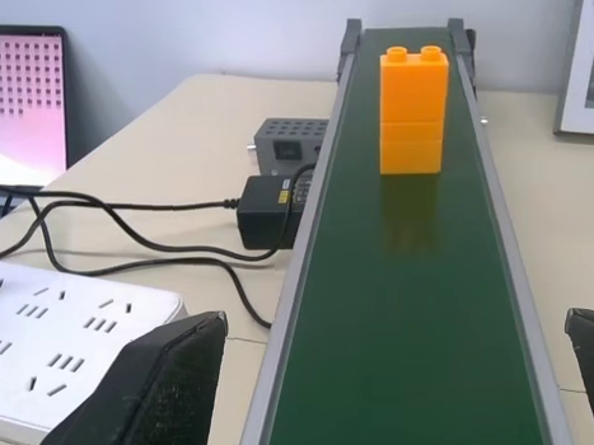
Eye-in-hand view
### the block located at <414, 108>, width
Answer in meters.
Roughly 0.032 m.

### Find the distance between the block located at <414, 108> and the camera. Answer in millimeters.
Approximately 249 mm.

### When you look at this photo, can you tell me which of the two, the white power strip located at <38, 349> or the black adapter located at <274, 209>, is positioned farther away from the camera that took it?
It's the black adapter.

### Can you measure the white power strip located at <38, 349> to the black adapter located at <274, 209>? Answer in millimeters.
The distance is about 154 mm.

